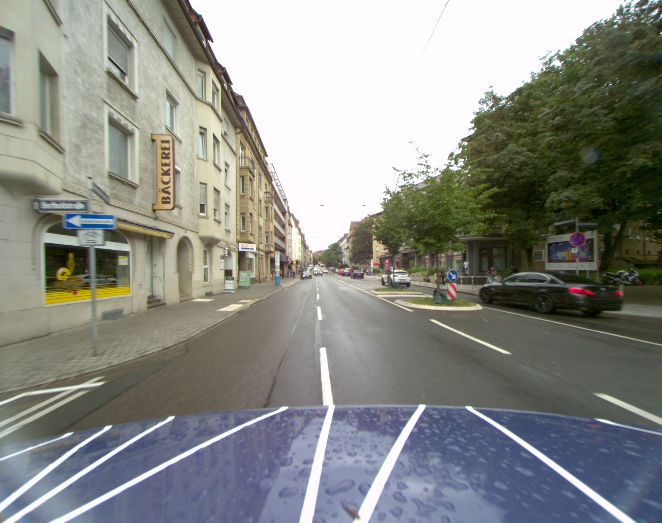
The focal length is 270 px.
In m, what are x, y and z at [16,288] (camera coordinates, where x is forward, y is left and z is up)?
(5.88, 6.90, -0.59)

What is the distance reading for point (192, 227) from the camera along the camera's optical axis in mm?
14062

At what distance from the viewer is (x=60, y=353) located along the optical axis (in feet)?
18.2

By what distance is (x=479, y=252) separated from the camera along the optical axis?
93.1 ft

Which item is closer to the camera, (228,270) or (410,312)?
(410,312)

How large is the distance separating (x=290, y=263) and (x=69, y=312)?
54096 millimetres

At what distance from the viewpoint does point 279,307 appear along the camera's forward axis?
1234 cm

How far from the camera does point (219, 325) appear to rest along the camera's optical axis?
8770 mm

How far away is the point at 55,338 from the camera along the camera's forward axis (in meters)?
6.61

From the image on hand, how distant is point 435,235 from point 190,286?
12.2 m

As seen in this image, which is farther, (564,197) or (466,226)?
(564,197)

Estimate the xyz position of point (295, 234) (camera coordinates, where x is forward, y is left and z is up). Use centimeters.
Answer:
(7900, 1041, 787)

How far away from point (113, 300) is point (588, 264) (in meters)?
20.8

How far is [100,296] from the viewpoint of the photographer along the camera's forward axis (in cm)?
810

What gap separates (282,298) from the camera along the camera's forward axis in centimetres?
1631

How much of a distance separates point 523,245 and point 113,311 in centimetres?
2050

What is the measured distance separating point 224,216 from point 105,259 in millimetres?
9599

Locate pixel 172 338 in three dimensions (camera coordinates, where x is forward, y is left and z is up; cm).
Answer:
(707, 424, -205)

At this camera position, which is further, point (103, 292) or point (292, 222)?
point (292, 222)

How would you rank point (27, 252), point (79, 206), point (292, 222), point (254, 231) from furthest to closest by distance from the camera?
point (292, 222) → point (254, 231) → point (79, 206) → point (27, 252)

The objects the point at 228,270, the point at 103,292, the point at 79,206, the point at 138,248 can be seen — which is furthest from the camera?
the point at 228,270

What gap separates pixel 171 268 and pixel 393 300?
10.5 meters

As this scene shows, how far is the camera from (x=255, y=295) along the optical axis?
59.4ft
